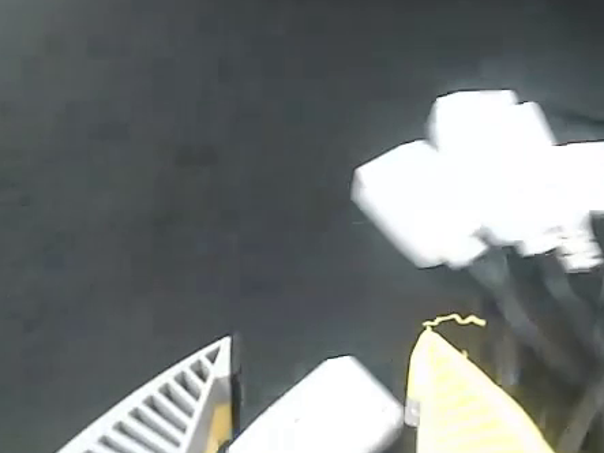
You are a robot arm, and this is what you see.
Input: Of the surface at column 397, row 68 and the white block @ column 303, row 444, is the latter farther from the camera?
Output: no
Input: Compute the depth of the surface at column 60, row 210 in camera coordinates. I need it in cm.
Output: 26.0 cm
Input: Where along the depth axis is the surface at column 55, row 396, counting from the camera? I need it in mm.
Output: 214 mm
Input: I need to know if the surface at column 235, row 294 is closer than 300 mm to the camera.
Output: yes
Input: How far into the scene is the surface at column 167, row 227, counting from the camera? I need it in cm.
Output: 25.8 cm
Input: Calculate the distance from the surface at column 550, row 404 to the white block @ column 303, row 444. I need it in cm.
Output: 9.3 cm
